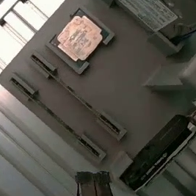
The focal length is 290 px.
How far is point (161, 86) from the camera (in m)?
0.299
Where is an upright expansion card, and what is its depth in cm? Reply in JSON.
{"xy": [171, 139], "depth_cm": 28.8}
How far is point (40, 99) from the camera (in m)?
0.357
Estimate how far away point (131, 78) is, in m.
0.356
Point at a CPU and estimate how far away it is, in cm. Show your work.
Pixel: (81, 37)
Endpoints: (66, 54), (93, 22)
Apparent size = sqrt((93 - 66)^2 + (54 - 22)^2) = 42 px
Actual size ≈ 5.0 cm
Depth = focal length * actual size / apparent size = 290 * 5.0 / 42 = 34.5 cm
